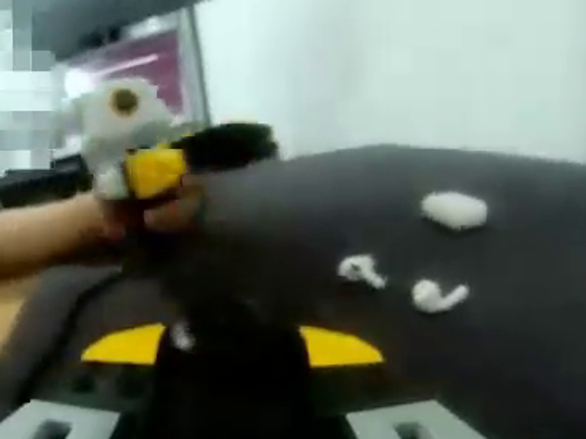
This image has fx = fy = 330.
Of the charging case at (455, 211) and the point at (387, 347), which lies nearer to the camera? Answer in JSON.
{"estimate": "point at (387, 347)"}
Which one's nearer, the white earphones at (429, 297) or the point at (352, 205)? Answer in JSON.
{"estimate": "white earphones at (429, 297)"}
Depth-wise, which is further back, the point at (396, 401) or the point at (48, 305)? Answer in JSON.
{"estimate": "point at (48, 305)"}
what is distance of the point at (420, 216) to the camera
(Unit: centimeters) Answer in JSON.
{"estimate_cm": 29.9}
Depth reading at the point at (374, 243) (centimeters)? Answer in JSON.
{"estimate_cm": 25.9}
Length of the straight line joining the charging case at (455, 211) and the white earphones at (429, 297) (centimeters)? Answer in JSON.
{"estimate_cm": 12.2}
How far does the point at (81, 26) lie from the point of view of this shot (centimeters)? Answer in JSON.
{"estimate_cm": 62.2}
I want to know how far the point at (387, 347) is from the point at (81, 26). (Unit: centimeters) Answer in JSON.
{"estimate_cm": 92.4}
